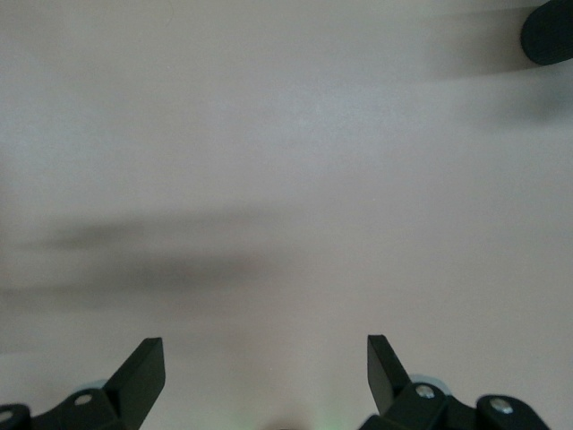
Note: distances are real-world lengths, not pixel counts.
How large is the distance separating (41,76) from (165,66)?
0.207m

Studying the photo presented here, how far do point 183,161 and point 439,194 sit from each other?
0.452 metres

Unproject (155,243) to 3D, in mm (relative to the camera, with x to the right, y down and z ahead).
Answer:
(-239, 48, 620)

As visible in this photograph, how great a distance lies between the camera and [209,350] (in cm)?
65.7

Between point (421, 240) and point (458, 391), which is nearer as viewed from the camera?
point (421, 240)

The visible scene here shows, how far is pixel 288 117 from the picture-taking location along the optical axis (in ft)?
1.922

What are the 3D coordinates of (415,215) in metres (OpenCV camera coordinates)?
(0.227, -0.002, 0.617)

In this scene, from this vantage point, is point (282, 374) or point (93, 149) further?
point (282, 374)

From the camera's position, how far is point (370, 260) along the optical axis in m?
0.630

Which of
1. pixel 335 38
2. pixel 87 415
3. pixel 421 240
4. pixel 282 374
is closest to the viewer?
pixel 87 415

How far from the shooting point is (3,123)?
1.908 ft

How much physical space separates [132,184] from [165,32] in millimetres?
258

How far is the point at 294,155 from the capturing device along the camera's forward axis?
0.597 meters

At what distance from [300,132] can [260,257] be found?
0.761ft

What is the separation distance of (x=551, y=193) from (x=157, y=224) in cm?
70.4

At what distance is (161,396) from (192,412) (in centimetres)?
7.0

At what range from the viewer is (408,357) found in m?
0.664

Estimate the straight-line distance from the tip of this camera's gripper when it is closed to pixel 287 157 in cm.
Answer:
46.3

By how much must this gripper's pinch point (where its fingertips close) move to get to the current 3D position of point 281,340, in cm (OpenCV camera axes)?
(-0.3, 17.6, 49.1)

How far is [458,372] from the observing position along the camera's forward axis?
671 mm

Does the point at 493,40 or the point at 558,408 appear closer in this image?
the point at 493,40

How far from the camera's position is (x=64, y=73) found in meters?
0.569

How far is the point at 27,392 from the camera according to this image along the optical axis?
2.190 ft

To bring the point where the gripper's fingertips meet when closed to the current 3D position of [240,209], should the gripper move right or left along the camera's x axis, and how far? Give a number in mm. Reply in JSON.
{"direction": "left", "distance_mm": 74}

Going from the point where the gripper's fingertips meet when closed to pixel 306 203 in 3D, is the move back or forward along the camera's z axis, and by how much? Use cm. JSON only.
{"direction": "forward", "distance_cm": 44.7}

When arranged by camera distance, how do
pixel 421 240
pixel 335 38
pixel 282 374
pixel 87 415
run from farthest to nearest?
1. pixel 282 374
2. pixel 421 240
3. pixel 335 38
4. pixel 87 415

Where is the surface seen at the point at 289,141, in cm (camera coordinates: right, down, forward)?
(0.1, -12.7, 59.3)
